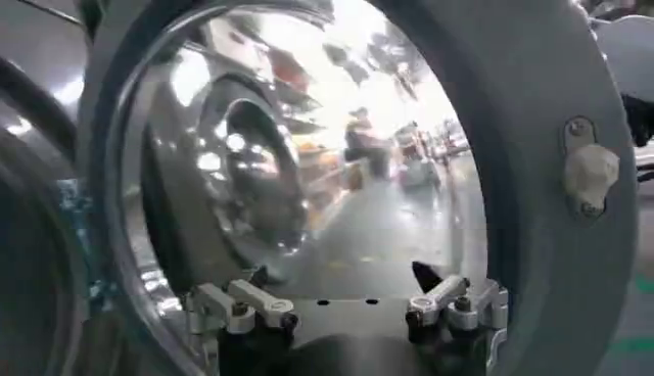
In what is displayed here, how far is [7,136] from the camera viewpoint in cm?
36.2

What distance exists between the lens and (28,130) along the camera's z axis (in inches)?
15.05

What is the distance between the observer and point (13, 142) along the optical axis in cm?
36.6

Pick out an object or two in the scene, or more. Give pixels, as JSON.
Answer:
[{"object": "white latch", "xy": [593, 174]}, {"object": "door glass", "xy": [308, 174]}]

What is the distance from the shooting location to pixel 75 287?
15.50 inches

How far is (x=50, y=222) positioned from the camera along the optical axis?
15.10 inches

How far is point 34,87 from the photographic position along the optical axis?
388 mm
